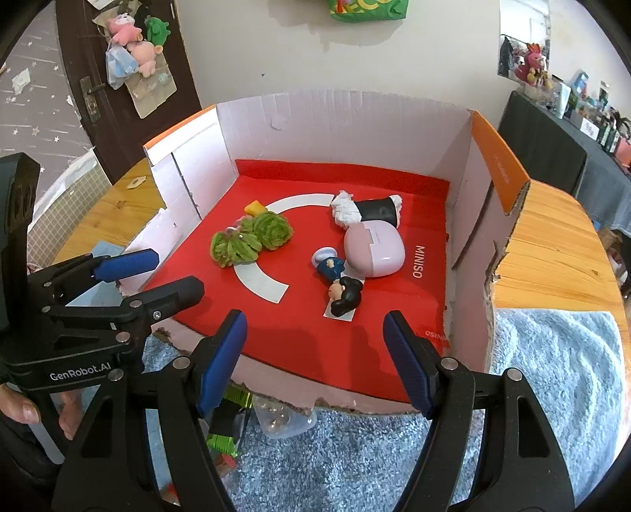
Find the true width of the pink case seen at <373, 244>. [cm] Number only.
4
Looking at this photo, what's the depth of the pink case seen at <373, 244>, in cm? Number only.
17
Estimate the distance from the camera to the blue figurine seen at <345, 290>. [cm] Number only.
16
